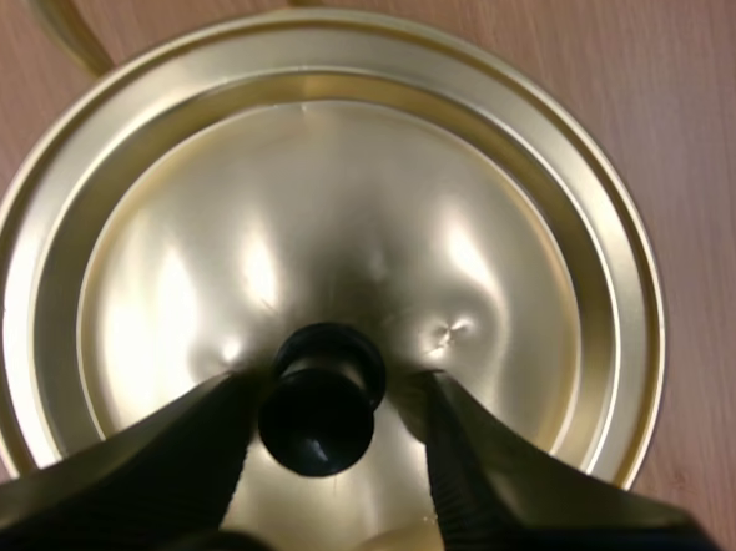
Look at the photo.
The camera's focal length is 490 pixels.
Distance, the black knob at column 318, row 398 to the spot at pixel column 411, row 267?
a: 2.7 centimetres
b: 5.1 centimetres
b
Roughly how far is the spot at pixel column 202, row 195 from the spot at pixel column 721, row 147 in the actual scene?
a: 17.5 centimetres
b: 31.2 centimetres
a
From where this photo was taken, how far away is the black knob at column 318, row 398?
a: 2.6 centimetres
b: 10.4 centimetres
c: 5.2 centimetres
b
Any idea how far the spot at pixel column 636, row 124 is from the spot at pixel column 86, row 375?
a: 42.8 centimetres
b: 19.5 centimetres
b
Checking: how far is the spot at pixel column 322, row 368 from my camera right now?
a: 10.6 centimetres
b: 20.5 centimetres
c: 39.6 centimetres
a
